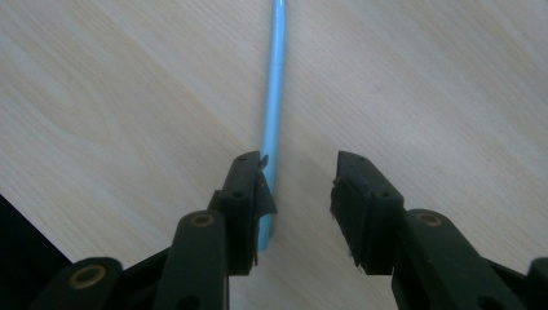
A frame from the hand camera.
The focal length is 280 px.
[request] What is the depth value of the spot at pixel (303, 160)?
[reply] around 14.0 centimeters
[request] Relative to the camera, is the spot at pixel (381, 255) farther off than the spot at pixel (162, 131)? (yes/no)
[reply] no
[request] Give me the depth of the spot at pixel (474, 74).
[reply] around 13.3 centimeters
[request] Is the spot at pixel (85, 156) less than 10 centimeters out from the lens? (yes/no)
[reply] no
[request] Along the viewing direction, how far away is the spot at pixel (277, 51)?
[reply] around 13.2 centimeters
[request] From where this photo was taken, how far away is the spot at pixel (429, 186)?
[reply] around 13.7 centimeters
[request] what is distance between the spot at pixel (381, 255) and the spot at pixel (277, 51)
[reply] around 9.8 centimeters
